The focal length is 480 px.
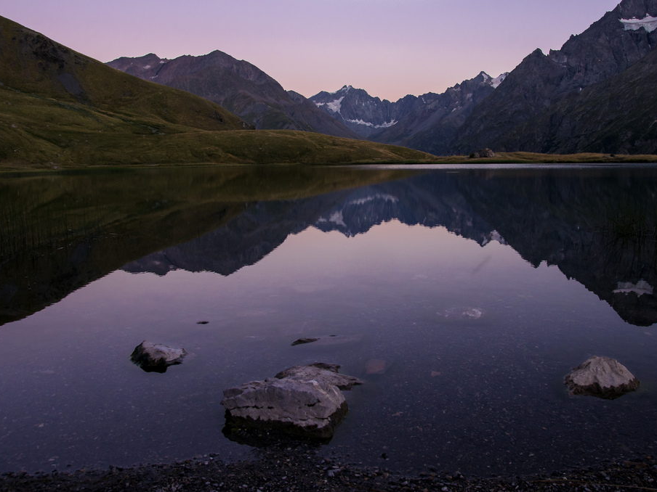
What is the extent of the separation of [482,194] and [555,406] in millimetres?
68445

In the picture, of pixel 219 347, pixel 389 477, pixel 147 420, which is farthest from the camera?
pixel 219 347

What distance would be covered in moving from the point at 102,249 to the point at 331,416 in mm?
29510

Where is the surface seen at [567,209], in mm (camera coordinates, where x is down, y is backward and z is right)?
(-4302, -55831, 28134)

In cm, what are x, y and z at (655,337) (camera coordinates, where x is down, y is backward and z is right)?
(348, -1798, 1236)

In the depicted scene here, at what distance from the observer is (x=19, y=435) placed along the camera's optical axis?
38.7ft

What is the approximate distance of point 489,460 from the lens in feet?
35.1

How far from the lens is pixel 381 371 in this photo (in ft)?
50.4

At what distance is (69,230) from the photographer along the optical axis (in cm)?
4254

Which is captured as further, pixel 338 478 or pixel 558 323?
pixel 558 323

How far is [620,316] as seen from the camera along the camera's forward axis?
20.4 m

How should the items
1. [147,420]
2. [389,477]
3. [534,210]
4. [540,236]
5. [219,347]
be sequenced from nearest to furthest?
[389,477]
[147,420]
[219,347]
[540,236]
[534,210]

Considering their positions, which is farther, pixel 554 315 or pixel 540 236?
pixel 540 236

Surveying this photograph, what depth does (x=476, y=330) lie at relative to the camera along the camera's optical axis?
18.8m

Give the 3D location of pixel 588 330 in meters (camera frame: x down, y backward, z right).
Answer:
(3.35, -18.76, 10.26)

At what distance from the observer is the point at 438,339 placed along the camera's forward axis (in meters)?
17.9

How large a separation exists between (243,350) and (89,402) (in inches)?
209

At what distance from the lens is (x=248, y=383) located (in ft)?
44.0

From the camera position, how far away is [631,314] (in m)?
20.6

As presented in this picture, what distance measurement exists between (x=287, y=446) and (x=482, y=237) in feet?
109

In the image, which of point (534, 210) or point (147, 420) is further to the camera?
point (534, 210)

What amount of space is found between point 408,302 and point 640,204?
3810cm

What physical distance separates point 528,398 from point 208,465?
8.81m
